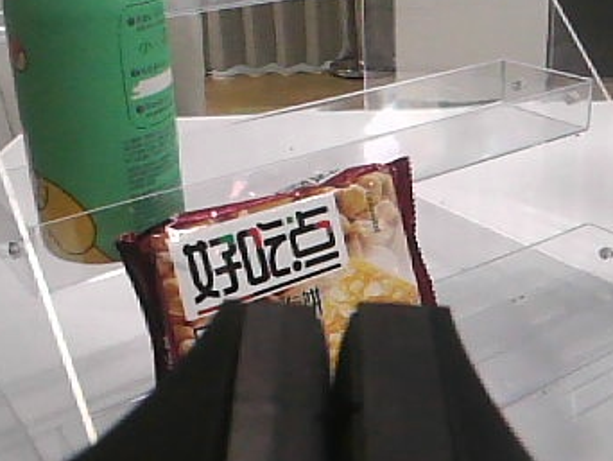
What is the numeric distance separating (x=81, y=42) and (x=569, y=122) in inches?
12.01

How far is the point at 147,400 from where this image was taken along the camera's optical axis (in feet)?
0.289

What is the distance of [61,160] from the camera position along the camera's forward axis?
1.219ft

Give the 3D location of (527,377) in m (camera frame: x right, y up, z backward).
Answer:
(0.116, -0.077, -0.465)

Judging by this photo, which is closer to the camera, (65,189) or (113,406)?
(65,189)

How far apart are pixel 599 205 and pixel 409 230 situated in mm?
311

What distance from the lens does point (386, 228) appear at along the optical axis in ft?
1.331

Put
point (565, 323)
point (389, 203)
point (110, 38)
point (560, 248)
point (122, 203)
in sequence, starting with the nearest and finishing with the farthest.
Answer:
1. point (110, 38)
2. point (122, 203)
3. point (389, 203)
4. point (565, 323)
5. point (560, 248)

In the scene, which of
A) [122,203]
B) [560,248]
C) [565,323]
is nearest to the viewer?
[122,203]

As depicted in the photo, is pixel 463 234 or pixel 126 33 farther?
pixel 463 234

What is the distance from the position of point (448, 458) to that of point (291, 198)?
304 millimetres

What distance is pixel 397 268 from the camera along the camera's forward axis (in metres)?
0.408

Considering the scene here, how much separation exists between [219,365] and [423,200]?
61.6cm

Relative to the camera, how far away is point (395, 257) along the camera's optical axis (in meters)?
0.408

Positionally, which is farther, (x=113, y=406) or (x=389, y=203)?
(x=113, y=406)

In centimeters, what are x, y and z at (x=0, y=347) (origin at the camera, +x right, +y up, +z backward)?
(-17.9, -6.8, -53.2)

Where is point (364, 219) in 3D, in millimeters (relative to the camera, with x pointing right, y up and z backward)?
(26, 5, -399)

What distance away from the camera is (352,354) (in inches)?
3.92

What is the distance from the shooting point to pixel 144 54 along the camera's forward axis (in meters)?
0.363

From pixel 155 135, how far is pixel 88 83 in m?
0.037

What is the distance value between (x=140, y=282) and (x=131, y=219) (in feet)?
0.115

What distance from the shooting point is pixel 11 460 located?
434 millimetres

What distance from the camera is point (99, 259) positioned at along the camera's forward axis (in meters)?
0.385
